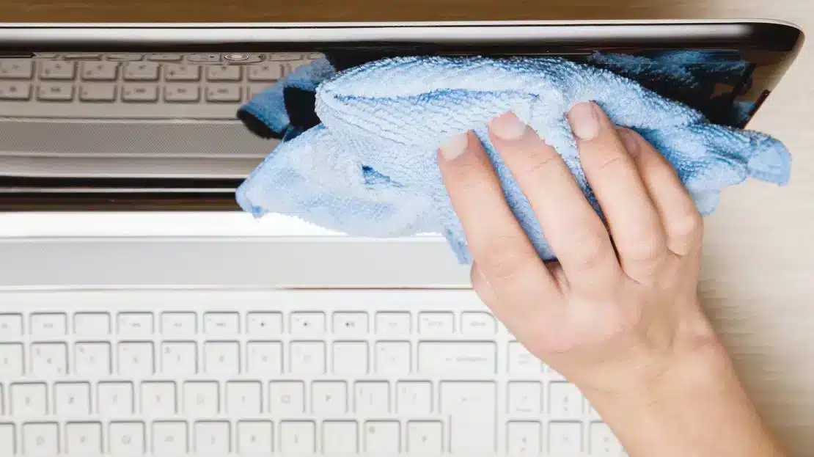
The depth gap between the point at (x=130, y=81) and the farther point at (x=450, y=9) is eighty-five millimetres.
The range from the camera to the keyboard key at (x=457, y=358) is three hundred ninety-four millimetres.
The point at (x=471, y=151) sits two hundred seventy-seven millimetres from the camera.
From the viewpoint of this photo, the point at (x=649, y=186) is two hundred ninety-two millimetres away.
